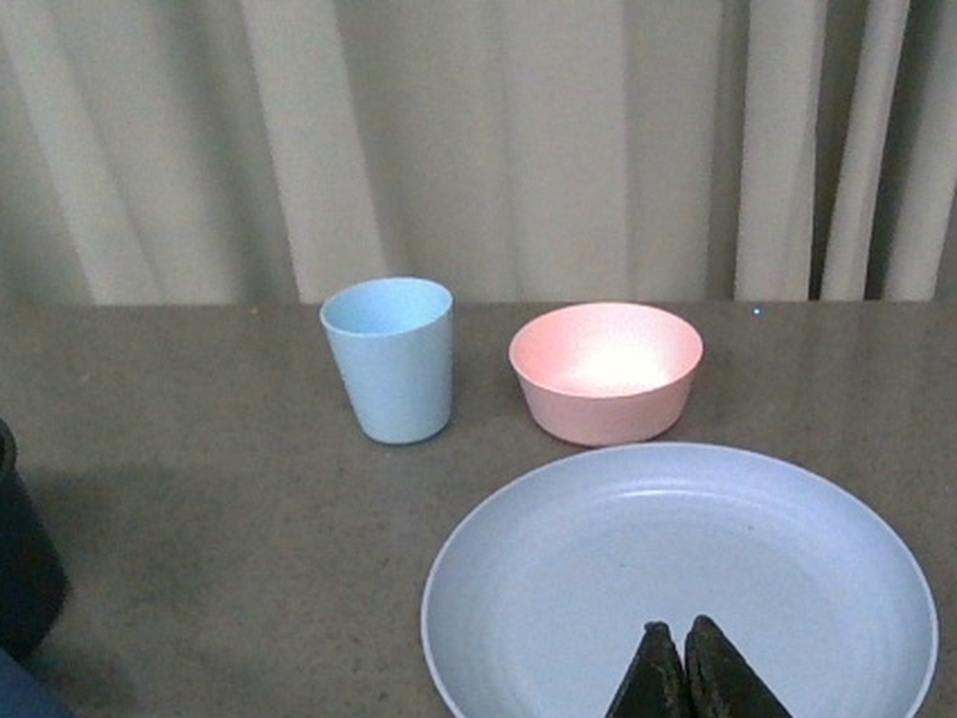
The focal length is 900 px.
What's the real length of the cup at 368,336, longest dimension? Report lengths in metres. Tell me briefly. It's about 0.102 meters long.
Let me know the depth of the cup at 368,336. Report lengths in metres. Tell me briefly. 0.490 meters.
open gripper how much for the cup at 368,336? Report lengths in metres. Tell me briefly. 0.065 meters, roughly.
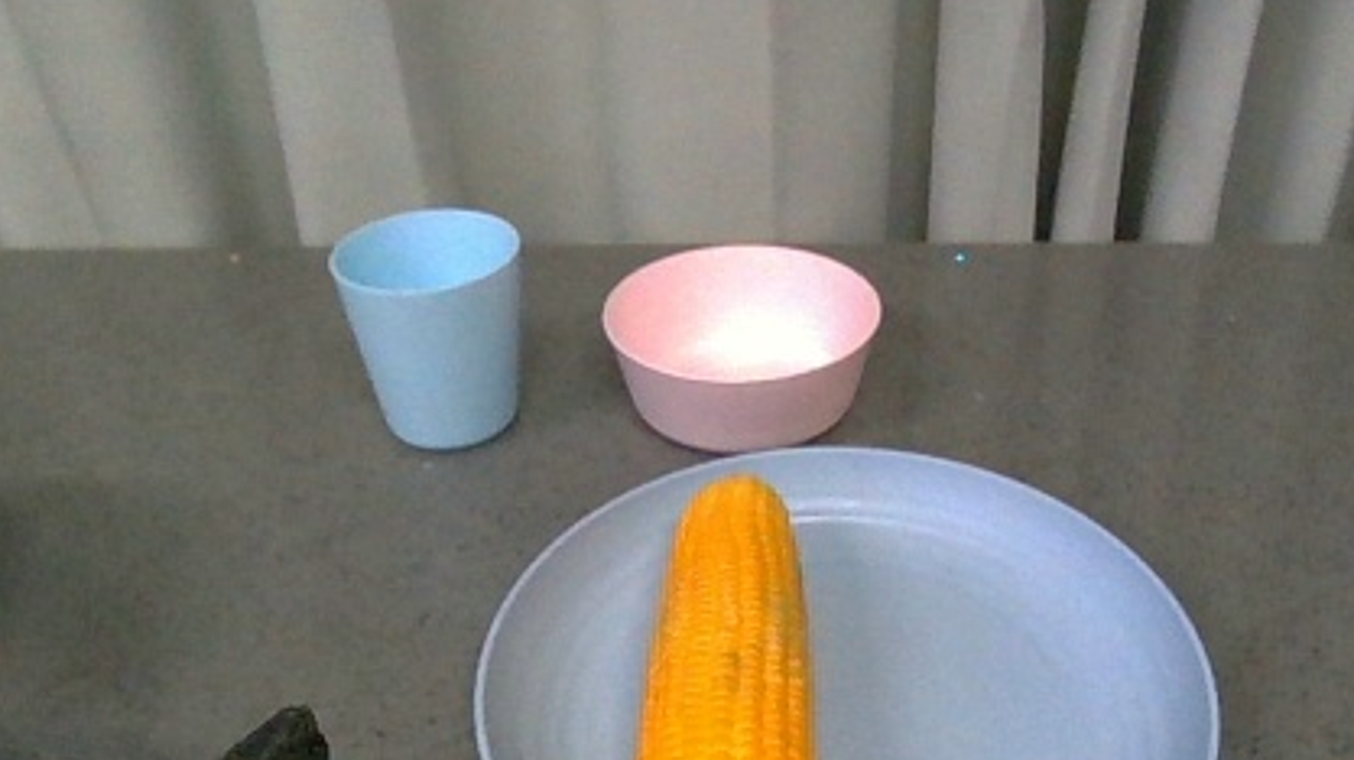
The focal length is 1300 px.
Let me know the depth of the plate at 1014,677. Report lengths in metres. Tell me briefly. 0.421 meters.
